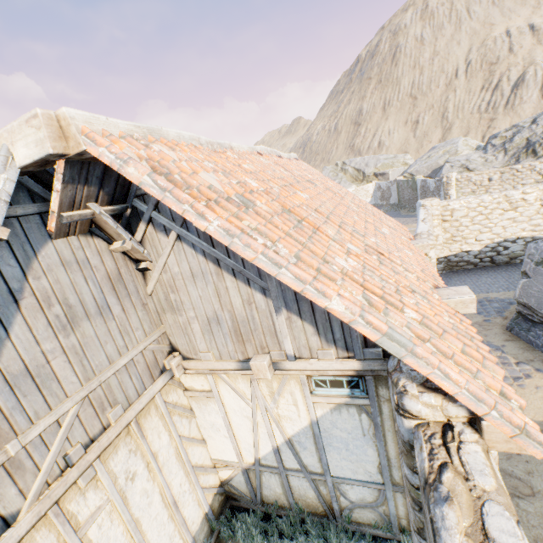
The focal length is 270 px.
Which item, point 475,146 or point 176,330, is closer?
point 176,330

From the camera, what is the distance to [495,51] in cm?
5106

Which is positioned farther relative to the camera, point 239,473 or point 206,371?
point 239,473

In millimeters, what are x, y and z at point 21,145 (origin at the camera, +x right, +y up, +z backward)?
(-1983, 1000, -2154)

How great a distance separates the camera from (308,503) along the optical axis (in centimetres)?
427

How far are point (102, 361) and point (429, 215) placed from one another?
1067 centimetres

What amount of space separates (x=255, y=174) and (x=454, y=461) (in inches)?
147

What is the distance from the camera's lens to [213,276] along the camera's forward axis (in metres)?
3.25

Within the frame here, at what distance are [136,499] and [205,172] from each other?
12.9 ft

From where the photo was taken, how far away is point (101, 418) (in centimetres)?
286

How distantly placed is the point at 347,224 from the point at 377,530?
4.55 metres

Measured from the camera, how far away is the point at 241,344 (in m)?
3.47

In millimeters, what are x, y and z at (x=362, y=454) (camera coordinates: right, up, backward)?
(1205, -2416, -3588)

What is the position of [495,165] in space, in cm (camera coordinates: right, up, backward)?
(1868, 890, -2269)

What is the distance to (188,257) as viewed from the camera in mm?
3277

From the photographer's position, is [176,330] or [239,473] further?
[239,473]

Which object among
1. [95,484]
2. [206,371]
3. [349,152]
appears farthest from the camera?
[349,152]

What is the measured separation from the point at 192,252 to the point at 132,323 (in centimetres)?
117

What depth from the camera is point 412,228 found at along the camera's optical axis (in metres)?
19.9

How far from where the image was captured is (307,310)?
296cm

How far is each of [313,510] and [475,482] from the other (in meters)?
3.59

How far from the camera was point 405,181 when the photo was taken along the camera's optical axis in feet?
93.6

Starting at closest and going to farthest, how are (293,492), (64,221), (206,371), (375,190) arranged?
(64,221), (206,371), (293,492), (375,190)
